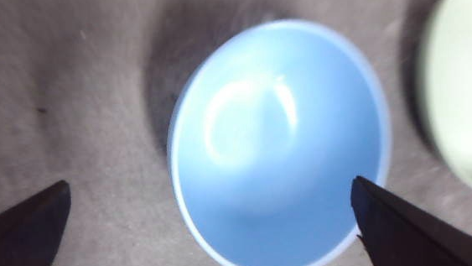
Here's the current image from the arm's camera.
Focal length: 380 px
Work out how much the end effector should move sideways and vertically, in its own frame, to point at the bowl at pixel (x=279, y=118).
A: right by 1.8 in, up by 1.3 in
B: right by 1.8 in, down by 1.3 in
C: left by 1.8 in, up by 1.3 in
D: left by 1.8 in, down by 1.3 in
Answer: B: right by 1.8 in, down by 1.3 in
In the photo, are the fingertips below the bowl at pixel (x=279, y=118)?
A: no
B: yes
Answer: B: yes
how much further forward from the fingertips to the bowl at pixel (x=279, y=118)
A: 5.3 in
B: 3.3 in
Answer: A: 5.3 in
